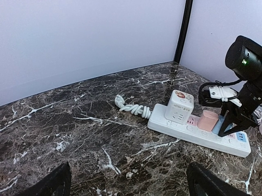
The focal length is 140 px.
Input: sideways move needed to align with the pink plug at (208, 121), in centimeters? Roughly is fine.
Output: right 19
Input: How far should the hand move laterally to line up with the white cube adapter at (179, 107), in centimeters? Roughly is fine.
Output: right 11
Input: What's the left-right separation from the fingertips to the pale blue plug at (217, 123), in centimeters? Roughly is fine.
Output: right 22
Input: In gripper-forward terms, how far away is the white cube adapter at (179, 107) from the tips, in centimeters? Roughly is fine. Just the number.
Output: 21
